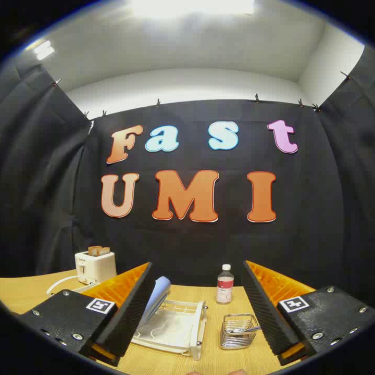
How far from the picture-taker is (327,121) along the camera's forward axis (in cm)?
86.2

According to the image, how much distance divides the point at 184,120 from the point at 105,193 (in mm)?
723

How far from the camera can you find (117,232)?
853mm

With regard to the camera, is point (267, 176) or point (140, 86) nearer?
point (267, 176)

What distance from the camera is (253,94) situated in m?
1.285

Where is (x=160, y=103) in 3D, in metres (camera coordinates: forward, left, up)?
(1.218, 0.221, 0.776)

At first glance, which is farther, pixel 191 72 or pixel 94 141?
pixel 191 72

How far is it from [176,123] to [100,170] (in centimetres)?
59.8

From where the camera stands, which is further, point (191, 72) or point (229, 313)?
point (191, 72)

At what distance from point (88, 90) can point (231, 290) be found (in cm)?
274.5

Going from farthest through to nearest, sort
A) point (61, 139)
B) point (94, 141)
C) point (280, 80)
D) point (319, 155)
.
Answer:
1. point (280, 80)
2. point (94, 141)
3. point (61, 139)
4. point (319, 155)

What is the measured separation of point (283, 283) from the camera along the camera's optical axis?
8.3cm

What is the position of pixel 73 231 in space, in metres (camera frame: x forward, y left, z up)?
(0.894, 0.744, -0.310)

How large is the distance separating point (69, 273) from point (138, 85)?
1.979 m

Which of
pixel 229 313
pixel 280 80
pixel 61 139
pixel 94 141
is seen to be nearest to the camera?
pixel 229 313

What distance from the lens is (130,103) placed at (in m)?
1.356

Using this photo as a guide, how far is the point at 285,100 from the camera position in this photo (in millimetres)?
1229

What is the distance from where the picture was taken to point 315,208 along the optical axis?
2.320ft

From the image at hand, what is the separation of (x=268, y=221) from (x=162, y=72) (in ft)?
6.879

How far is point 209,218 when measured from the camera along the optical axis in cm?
79.0

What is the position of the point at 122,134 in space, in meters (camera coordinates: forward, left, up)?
(1.075, 0.452, 0.417)

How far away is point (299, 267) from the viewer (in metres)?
0.629

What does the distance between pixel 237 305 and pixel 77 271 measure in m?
0.614
